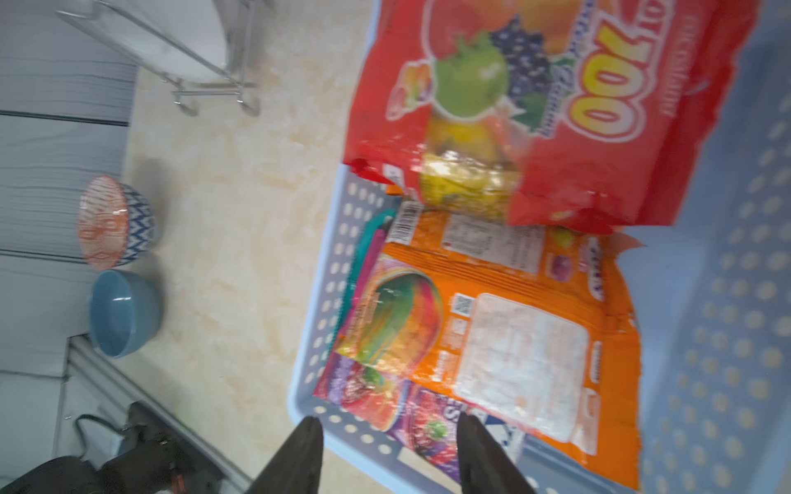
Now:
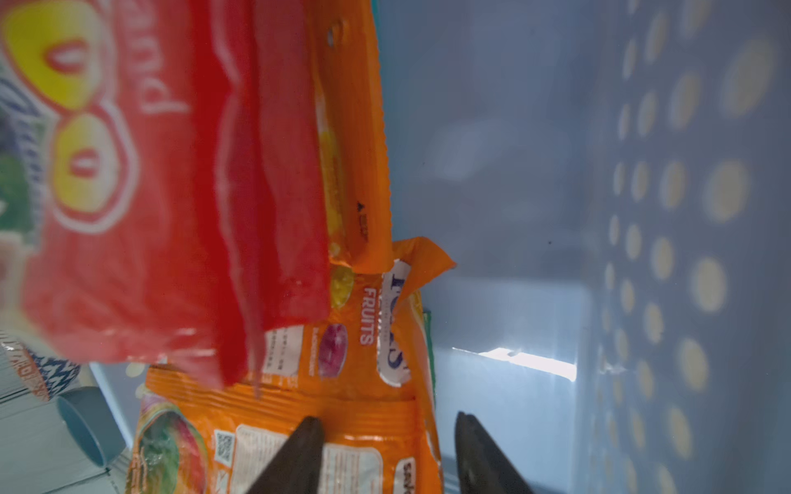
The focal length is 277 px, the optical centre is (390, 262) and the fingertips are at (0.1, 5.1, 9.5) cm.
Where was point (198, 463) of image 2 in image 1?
[431, 312]
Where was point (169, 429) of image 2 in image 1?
[409, 285]
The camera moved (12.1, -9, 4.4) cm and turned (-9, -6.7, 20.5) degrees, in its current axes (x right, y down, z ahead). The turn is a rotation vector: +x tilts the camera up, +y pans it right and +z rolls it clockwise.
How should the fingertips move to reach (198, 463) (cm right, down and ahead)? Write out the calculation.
In image 1: (431, 312)
Lens distortion: small
Corrected for the turn = (431, 312) rotated by (9, 6.7, -20.5) degrees = (471, 246)
Parallax in x = 471 - 198 = 273 px
Pixels from centre = 471 - 390 = 81 px
Depth = (focal length × move right - pixels from centre × move ahead) / parallax = (277 × 12.1 - 81 × 4.4) / 273 = (3351.7 - 356.4) / 273 = 2995.3 / 273 = 11.0 cm
Right of the camera ≈ -7.6 cm
Down from the camera ≈ 7.4 cm
Offset = (right, down, depth) - fingertips = (-7.6, 7.4, 11.0) - (0.1, 5.1, 9.5) = (-7.7, 2.3, 1.5) cm
If I closed now, would that point be between the fingertips? no
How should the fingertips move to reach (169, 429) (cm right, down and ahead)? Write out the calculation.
In image 1: (409, 285)
Lens distortion: small
Corrected for the turn = (409, 285) rotated by (9, 6.7, -20.5) degrees = (441, 228)
Parallax in x = 441 - 169 = 272 px
Pixels from centre = 441 - 390 = 51 px
Depth = (focal length × move right - pixels from centre × move ahead) / parallax = (277 × 12.1 - 51 × 4.4) / 272 = (3351.7 - 224.4) / 272 = 3127.3 / 272 = 11.5 cm
Right of the camera ≈ -9.2 cm
Down from the camera ≈ 6.4 cm
Offset = (right, down, depth) - fingertips = (-9.2, 6.4, 11.5) - (0.1, 5.1, 9.5) = (-9.3, 1.3, 2.0) cm
If I closed now, would that point be between the fingertips? no
